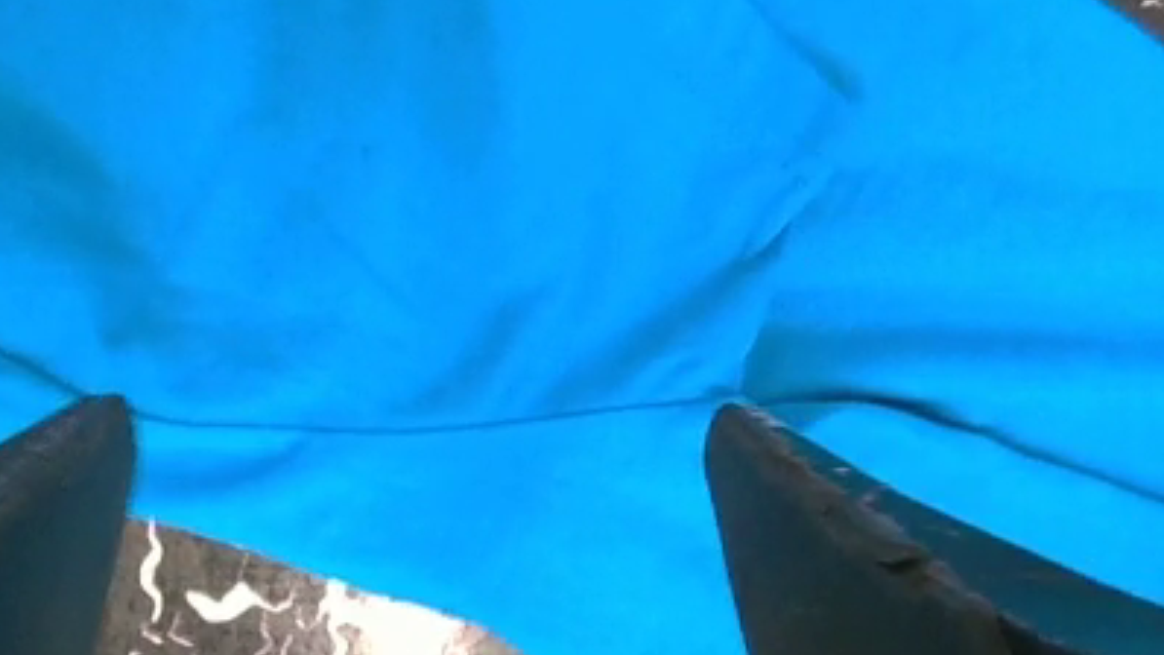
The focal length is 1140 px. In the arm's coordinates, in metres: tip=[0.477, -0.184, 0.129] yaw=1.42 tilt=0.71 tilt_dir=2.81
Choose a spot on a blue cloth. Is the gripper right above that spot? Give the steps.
Blue cloth: at (323, 24)
Going straight down, the gripper lands at: (353, 298)
Gap right in the image ≈ -0.006 m
Gap up in the image ≈ 0.058 m
Image right, in the arm's axes = (cos(yaw), sin(yaw)) = (cos(1.42), sin(1.42)) = (0.150, 0.989)
Image up, in the arm's axes = (-sin(yaw), cos(yaw)) = (-0.989, 0.150)
Move = gap right · image right + gap up · image up = -0.006 · (0.150, 0.989) + 0.058 · (-0.989, 0.150) = (-0.058, 0.003) m
Goal = tip + move = (0.477, -0.184) + (-0.058, 0.003) = (0.419, -0.181) m
Distance to move = √((-0.058)² + 0.003²) = 0.058 m
Lined up (within 0.02 m)? 0.058 ≥ 0.02, so no
